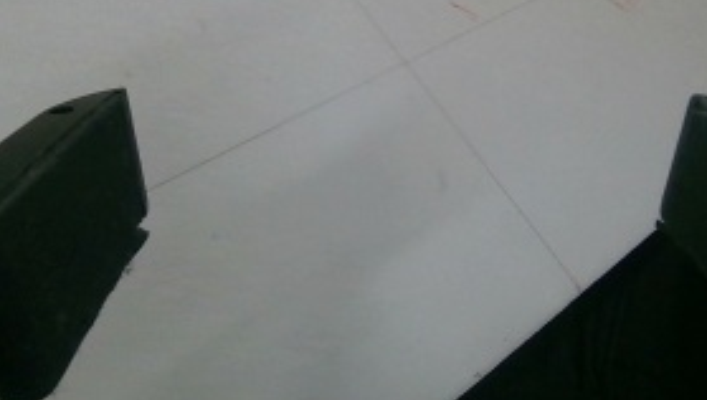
Now find how far pixel (568, 388) is from pixel (160, 16). Use centimeters. 19
From where this photo was taken, how far away is pixel (535, 307)? Use centimeters. 19
Let me know whether pixel (497, 145) is farther from the camera than 30 centimetres. No.
How far does pixel (163, 165) lie from the point of view of this shot? Use centimeters. 18
For this image, determine the depth of pixel (373, 274). Use centimeters. 18
